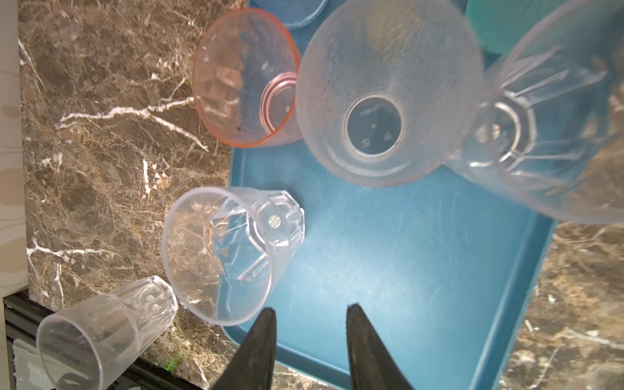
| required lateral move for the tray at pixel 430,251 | right |
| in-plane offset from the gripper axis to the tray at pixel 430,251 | right: 0.105 m, down: 0.040 m |
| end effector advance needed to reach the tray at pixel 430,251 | 0.086 m |
